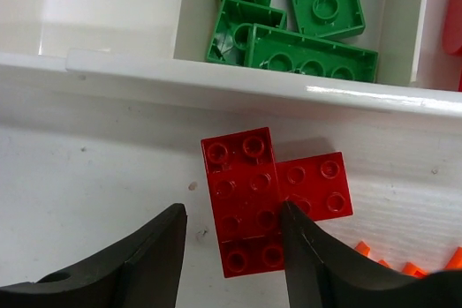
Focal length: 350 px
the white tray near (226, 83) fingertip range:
66 millimeters.
